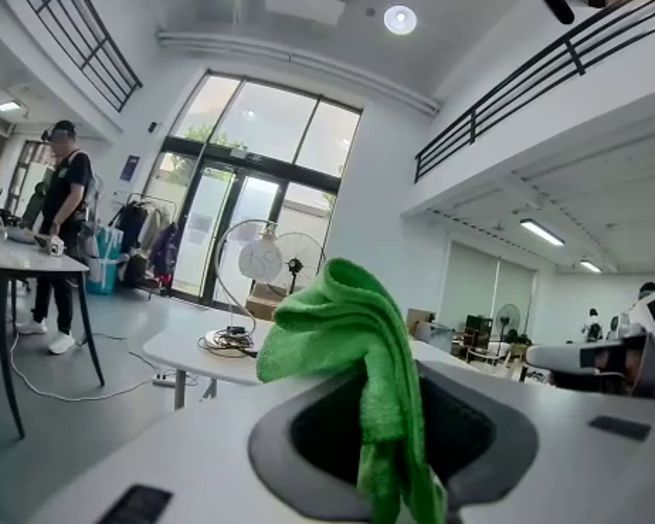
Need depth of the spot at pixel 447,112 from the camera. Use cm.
314.2cm

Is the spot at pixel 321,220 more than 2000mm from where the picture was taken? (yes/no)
yes

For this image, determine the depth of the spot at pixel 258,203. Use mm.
3760mm

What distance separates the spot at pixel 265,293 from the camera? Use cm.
324.5cm

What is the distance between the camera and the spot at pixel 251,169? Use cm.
375.3cm

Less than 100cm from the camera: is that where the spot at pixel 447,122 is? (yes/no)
no

